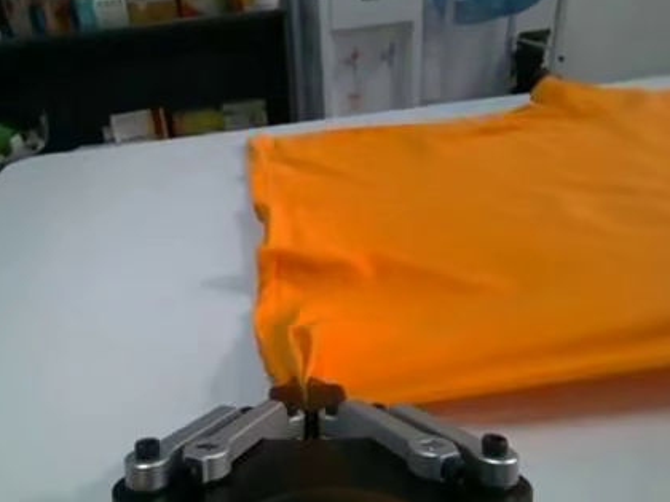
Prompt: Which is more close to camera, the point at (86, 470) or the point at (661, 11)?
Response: the point at (86, 470)

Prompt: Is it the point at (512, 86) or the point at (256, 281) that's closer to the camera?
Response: the point at (256, 281)

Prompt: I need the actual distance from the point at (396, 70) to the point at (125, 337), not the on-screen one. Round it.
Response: 1.4 metres

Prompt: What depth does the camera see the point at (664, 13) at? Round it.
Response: 2.1 metres

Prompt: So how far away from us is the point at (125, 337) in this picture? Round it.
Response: 0.3 metres

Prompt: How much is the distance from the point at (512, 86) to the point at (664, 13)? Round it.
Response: 0.6 metres

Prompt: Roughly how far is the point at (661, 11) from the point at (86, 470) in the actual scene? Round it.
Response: 2.4 metres

